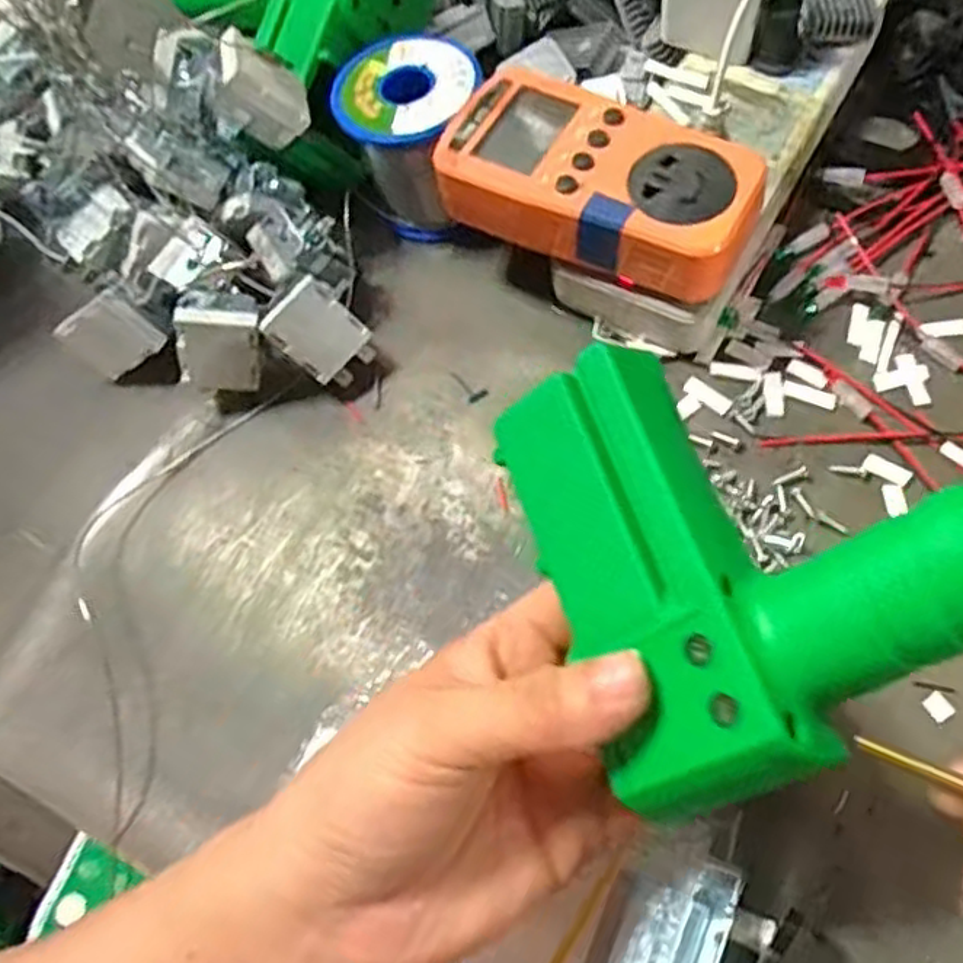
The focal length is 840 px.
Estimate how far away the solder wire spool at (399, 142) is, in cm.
39.5
